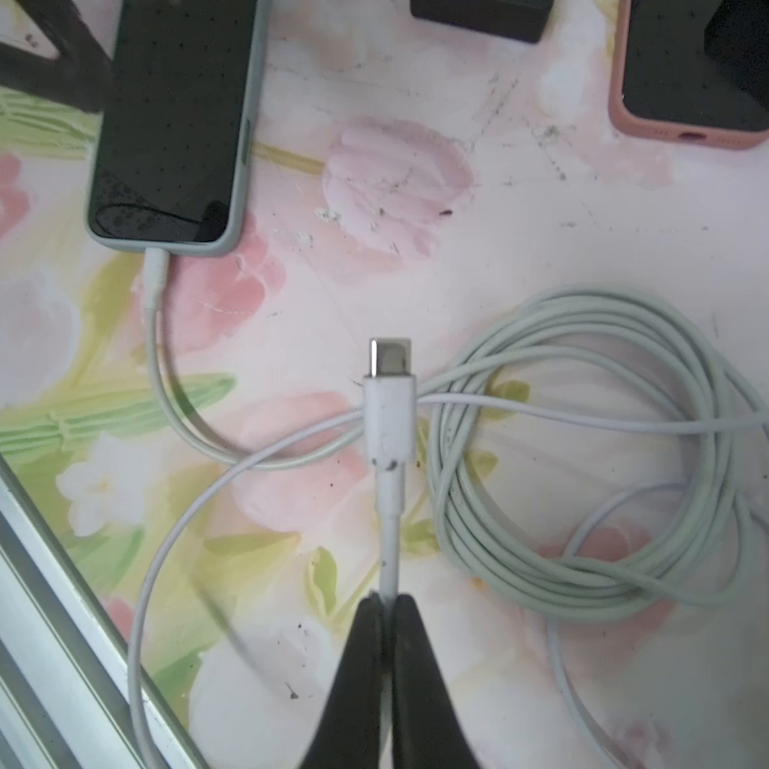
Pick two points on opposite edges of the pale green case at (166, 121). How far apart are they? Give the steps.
Real size ≈ 7.6 cm
Opposite edges: (103, 113), (253, 133)
Size in pixels = √((253 - 103)² + (133 - 113)²) = 151 px
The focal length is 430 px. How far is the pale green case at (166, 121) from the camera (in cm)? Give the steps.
Distance = focal length × real size / size in pixels = 430 × 7.6 / 151 = 21.6 cm
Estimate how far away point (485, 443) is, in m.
0.19
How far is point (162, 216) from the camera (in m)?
0.20
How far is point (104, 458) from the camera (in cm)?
20.3
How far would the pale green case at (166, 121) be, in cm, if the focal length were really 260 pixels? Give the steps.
Distance = focal length × real size / size in pixels = 260 × 7.6 / 151 = 13.1 cm
